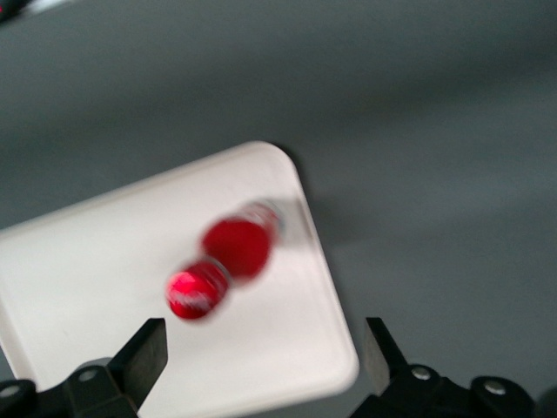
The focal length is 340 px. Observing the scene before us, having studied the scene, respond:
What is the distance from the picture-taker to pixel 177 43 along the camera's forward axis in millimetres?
316

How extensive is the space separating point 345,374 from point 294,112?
269 mm

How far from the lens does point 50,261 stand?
353mm

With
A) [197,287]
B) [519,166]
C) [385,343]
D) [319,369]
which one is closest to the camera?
[385,343]

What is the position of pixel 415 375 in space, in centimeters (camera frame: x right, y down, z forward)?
(3.7, 4.7, 9.3)

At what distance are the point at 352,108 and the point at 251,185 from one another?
0.121 metres

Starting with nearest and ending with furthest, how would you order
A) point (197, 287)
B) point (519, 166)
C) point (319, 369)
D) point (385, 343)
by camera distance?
point (385, 343) < point (197, 287) < point (519, 166) < point (319, 369)

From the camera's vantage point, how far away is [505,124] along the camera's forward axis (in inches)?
11.98

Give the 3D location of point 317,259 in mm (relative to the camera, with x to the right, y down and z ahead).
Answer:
(34, 49, 332)

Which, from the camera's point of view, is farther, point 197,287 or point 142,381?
point 197,287

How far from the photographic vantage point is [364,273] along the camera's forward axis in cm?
33.2

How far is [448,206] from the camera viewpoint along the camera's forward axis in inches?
12.51

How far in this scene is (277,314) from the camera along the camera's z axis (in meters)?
0.343

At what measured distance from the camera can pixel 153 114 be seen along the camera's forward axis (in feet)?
1.069

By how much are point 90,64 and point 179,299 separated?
0.891ft

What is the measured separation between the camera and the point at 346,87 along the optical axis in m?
0.310

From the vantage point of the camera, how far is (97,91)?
1.072ft

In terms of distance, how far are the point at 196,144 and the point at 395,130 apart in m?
0.190

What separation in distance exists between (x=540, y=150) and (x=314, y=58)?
0.734ft

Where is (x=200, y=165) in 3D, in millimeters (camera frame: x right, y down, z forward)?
(-80, -43, 329)

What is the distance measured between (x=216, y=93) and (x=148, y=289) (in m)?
0.212

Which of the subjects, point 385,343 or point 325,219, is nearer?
point 385,343
